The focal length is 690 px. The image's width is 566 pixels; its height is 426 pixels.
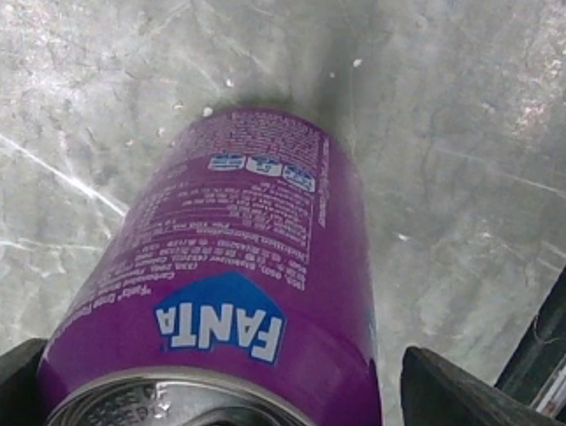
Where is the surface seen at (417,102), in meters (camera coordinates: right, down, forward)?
(0.037, -0.030, 0.198)

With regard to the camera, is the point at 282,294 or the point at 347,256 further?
the point at 347,256

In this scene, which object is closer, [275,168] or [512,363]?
[275,168]

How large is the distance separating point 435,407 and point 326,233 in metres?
0.040

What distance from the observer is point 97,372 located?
106mm

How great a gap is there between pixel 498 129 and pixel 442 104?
0.018m

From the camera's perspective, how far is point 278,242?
126 millimetres

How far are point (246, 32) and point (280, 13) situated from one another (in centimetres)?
1.0

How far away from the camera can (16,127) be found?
0.209 meters

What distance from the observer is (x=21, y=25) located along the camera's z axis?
7.67 inches

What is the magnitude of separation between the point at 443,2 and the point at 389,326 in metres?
0.103

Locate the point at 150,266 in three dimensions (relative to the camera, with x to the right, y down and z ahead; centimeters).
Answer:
(-2.3, 0.9, 11.9)

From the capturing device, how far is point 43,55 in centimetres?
19.8

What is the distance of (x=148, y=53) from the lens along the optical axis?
19.6 cm

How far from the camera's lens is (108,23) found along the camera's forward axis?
19.3 cm

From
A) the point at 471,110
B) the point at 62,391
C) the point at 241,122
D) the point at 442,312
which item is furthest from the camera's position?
the point at 442,312

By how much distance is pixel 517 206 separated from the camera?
210mm

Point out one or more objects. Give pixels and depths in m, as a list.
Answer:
- purple Fanta can (238, 235): 0.126 m
- grey table (519, 57): 0.191 m
